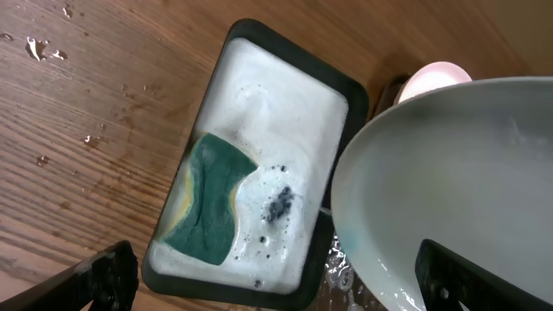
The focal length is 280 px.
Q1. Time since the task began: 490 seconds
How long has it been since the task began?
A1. 490 seconds

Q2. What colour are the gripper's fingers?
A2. Black

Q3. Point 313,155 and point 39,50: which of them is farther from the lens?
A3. Point 313,155 is farther.

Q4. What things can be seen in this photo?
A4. A sponge in a shallow tray, a large pale round dish, a small pale rounded object and two gripper fingers, over a wooden surface.

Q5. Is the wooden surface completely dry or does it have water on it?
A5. It has water drops on it

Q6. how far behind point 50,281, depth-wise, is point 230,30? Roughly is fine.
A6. Close to 24 cm.

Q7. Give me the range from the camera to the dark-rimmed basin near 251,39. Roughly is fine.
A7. 31 cm from the camera.

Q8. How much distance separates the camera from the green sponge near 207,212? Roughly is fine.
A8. 27 cm or so.

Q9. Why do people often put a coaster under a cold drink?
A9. It keeps moisture from the glass from marking the furniture.

